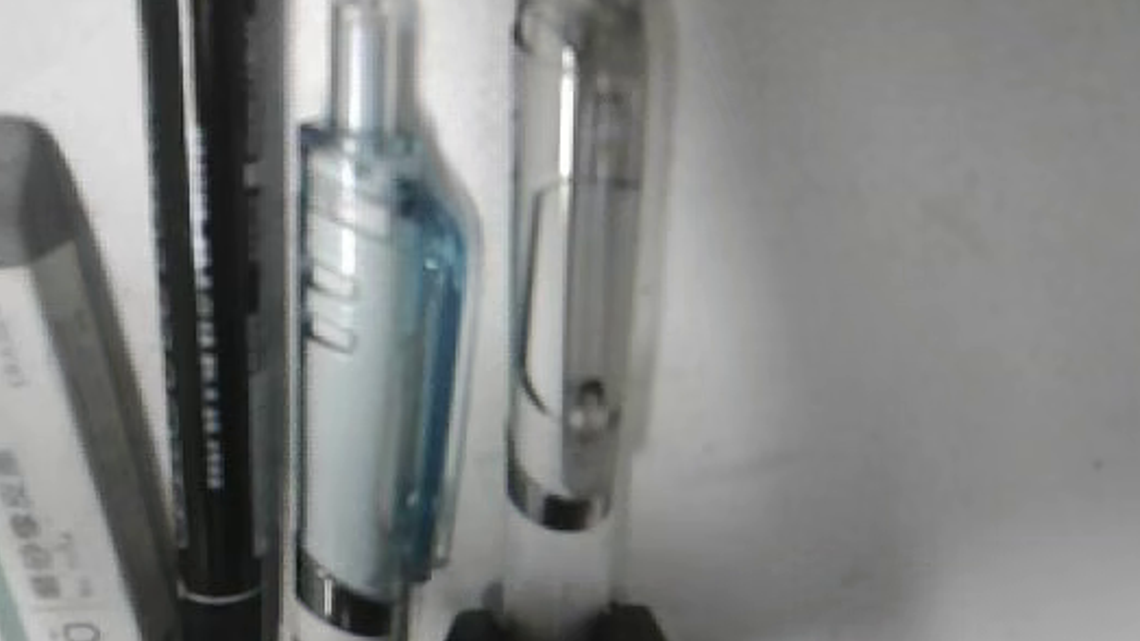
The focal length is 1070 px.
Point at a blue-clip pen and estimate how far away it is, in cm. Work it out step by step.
Location: (360, 424)
Edges: (295, 410), (463, 413)
Span in pixels = √((463 - 295)² + (413 - 410)²) = 168 px
Actual span ≈ 1.6 cm
Distance = focal length · actual span / span in pixels = 1070 · 1.6 / 168 = 10.2 cm
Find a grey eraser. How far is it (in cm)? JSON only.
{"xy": [20, 415], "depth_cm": 10.0}
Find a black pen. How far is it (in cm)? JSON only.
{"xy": [225, 378], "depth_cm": 10.2}
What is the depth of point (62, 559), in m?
0.108
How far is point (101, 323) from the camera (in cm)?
10.5
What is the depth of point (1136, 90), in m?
0.094
